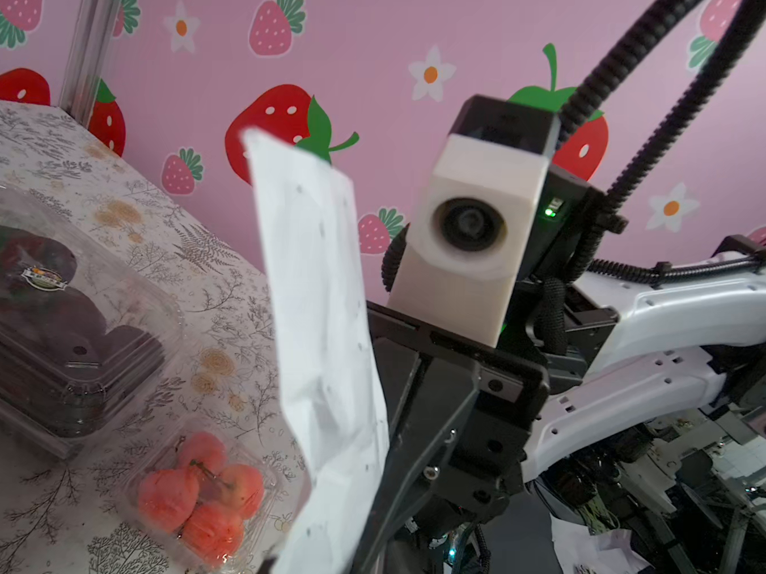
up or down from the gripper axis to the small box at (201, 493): down
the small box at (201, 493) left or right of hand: left
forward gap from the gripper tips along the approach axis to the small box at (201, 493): 0.14 metres
